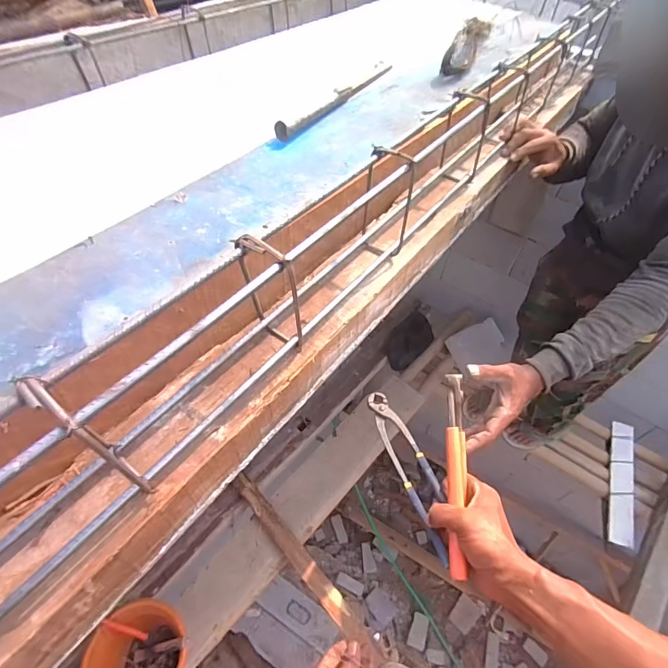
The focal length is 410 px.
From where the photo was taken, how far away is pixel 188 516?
43.8 cm

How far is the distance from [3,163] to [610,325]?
1101 mm

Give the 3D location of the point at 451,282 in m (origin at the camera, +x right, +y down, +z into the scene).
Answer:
(0.583, -0.253, 2.037)

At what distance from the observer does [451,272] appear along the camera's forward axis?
2020 millimetres

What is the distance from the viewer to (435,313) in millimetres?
2136

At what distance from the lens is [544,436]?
1653 mm

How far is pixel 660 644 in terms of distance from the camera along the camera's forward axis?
13.18 inches

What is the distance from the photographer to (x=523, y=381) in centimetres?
66.0

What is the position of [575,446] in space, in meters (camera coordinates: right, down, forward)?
(0.971, 0.454, 1.659)

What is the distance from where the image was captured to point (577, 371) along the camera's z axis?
0.68 m

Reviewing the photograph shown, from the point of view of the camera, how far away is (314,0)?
1.11 metres

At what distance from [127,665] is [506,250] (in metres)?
1.90

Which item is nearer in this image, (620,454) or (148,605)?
(148,605)

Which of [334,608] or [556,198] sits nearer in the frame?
[334,608]

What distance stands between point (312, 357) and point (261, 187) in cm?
24.6

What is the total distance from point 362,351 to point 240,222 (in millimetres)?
1317

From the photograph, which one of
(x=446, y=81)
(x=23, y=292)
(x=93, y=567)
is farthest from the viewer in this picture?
(x=446, y=81)

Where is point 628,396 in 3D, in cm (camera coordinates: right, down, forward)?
(139.9, 29.9, 195.7)

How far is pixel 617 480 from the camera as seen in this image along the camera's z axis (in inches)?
61.85

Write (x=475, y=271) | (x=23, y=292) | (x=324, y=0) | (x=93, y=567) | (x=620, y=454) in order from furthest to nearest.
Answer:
(x=475, y=271) → (x=620, y=454) → (x=324, y=0) → (x=23, y=292) → (x=93, y=567)

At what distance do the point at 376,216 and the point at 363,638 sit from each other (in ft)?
3.95

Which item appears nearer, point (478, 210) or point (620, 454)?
point (478, 210)

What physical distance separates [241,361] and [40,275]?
229 millimetres
